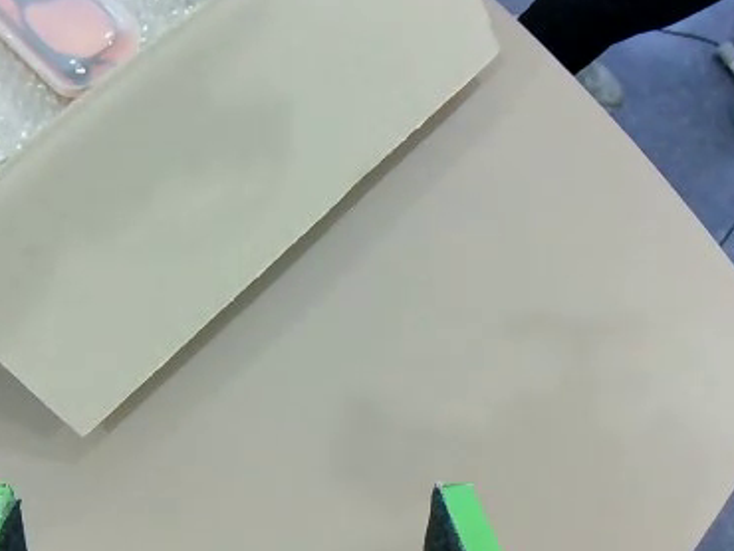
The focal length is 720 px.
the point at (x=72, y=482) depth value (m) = 0.350
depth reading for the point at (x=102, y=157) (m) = 0.304
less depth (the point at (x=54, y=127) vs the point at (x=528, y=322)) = point at (x=54, y=127)
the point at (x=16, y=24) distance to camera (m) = 0.380
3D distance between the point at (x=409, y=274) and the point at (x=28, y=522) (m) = 0.258
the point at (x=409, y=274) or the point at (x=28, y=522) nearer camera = point at (x=28, y=522)
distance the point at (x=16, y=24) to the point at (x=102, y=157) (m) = 0.155
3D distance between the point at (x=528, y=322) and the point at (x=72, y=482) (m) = 0.282
